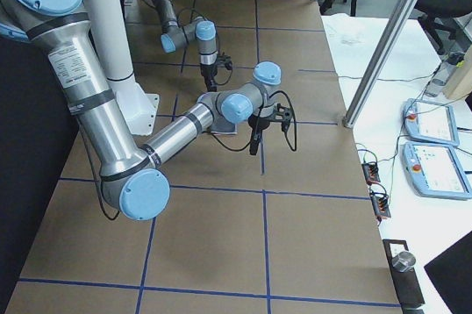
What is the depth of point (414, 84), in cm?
178.8
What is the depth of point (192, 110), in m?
0.94
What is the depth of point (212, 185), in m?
1.26
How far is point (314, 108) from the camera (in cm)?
151.8
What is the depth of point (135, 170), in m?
0.68
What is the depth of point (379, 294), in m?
1.01
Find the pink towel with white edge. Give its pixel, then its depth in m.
(221, 125), 1.430 m
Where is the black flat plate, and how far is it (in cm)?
(407, 285), 106.4 cm
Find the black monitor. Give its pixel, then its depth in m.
(458, 273), 0.883 m
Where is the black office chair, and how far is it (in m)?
(438, 6), 2.982 m
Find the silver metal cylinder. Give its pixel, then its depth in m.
(404, 260), 1.090 m
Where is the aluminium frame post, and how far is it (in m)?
(404, 6), 1.020 m
